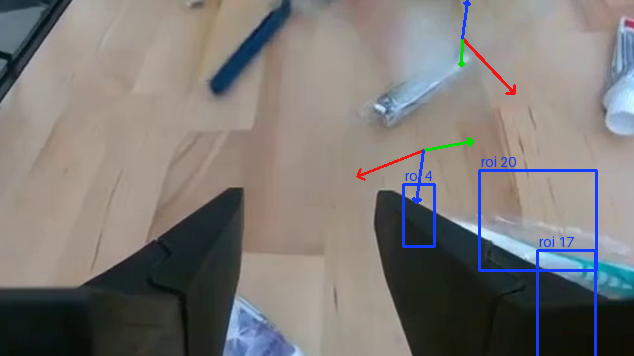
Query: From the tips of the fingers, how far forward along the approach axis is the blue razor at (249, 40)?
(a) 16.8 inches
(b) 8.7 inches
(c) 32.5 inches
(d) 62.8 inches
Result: b
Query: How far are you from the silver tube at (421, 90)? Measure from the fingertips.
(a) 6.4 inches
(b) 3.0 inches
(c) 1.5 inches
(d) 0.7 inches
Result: a
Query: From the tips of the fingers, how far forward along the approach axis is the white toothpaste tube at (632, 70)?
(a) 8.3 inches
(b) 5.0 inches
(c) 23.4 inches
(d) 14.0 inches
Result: b
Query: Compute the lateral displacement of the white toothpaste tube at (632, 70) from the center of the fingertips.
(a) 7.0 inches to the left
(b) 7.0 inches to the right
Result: b
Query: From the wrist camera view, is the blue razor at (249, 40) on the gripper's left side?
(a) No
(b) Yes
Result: b
